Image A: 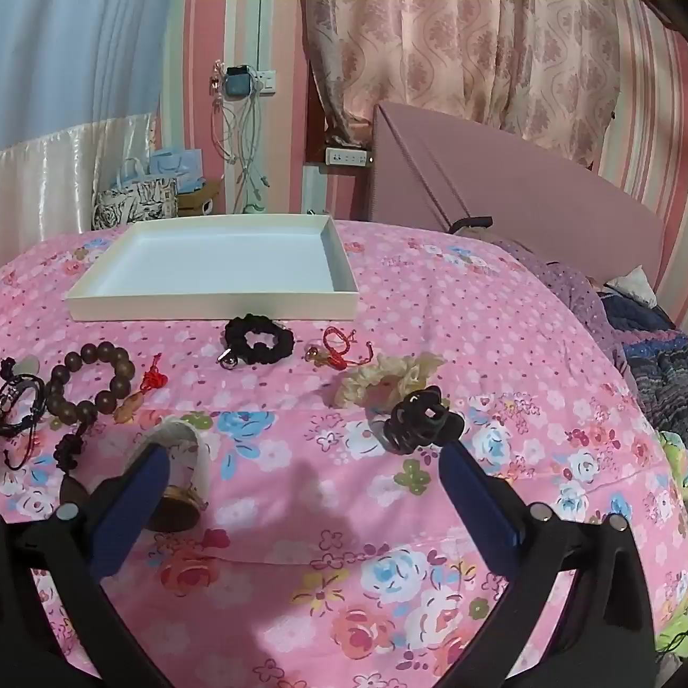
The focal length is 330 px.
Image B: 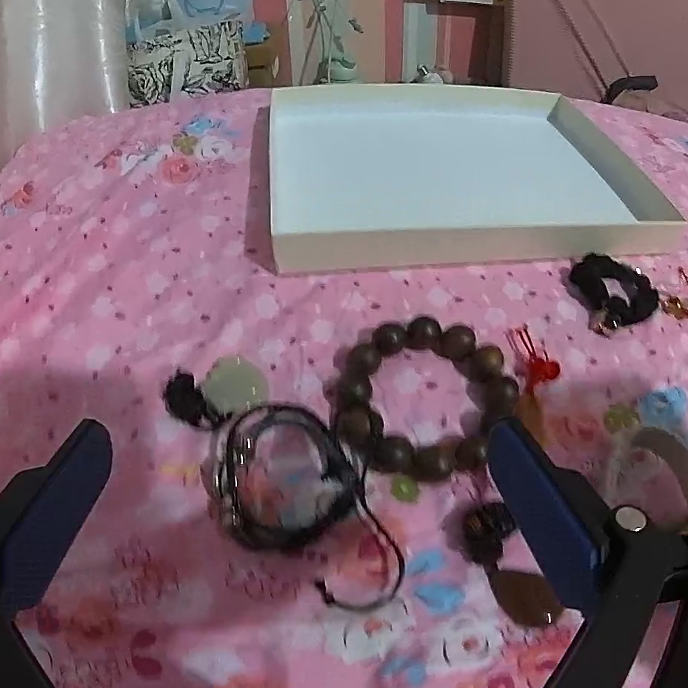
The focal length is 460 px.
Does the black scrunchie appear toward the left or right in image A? left
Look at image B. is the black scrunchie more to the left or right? right
